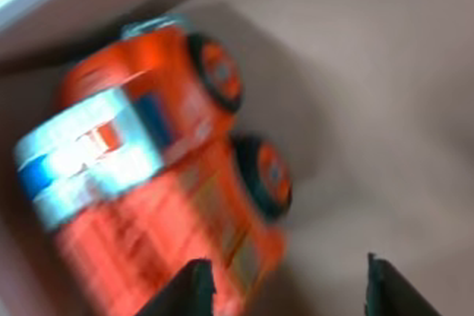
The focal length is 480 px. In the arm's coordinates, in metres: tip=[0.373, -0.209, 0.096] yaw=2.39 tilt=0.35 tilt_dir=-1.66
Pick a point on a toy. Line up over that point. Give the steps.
Toy: at (161, 192)
Spot straight below the gripper: (346, 153)
Error right in the image ≈ -0.047 m
Error up in the image ≈ 0.002 m
Image right, in the arm's axes = (cos(yaw), sin(yaw)) = (cos(2.39), sin(2.39)) = (-0.731, 0.683)
Image up, in the arm's axes = (-sin(yaw), cos(yaw)) = (-0.683, -0.731)
Move = error right × image right + error up × image up = -0.047 × (-0.731, 0.683) + 0.002 × (-0.683, -0.731) = (0.033, -0.034) m
Target = tip + move = (0.373, -0.209) + (0.033, -0.034) = (0.406, -0.243) m
Length of the move = √(0.033² + (-0.034)²) = 0.047 m
Lined up before moving (within 0.02 m)? 0.047 ≥ 0.02, so no
